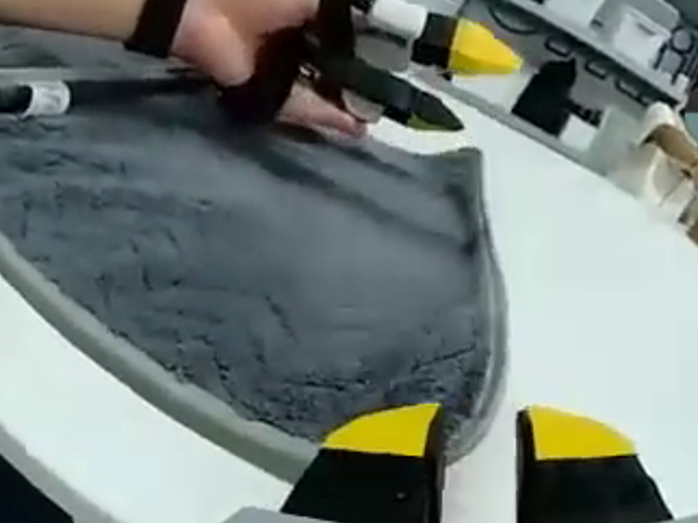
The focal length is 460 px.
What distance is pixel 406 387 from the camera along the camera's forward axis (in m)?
0.150

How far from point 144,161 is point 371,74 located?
0.151 meters

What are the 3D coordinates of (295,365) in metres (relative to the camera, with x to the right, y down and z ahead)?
(-0.018, 0.033, 0.143)

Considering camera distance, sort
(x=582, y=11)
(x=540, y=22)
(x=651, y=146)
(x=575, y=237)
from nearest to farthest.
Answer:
1. (x=575, y=237)
2. (x=651, y=146)
3. (x=582, y=11)
4. (x=540, y=22)

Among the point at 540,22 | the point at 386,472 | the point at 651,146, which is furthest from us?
the point at 540,22

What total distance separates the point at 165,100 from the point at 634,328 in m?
0.354

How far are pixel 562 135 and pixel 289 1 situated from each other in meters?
2.418

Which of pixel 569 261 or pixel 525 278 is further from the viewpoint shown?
pixel 569 261

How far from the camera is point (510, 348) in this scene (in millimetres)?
200

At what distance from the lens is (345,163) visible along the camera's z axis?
1.039 feet

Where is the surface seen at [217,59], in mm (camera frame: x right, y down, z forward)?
(-79, -107, 232)

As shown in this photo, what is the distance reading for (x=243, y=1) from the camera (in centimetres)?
22.4

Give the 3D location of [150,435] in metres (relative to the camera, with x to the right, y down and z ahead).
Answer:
(-0.054, 0.046, 0.106)

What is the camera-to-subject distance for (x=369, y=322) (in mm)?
175

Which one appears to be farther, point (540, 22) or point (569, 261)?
point (540, 22)

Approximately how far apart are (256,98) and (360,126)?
0.280 ft

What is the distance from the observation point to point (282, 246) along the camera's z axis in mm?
198

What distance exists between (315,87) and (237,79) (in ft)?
0.208

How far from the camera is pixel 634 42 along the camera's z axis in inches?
67.42

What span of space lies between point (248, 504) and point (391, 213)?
0.659ft

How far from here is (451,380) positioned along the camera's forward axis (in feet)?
0.519

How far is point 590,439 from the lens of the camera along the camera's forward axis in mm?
83

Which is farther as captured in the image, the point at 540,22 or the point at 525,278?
the point at 540,22
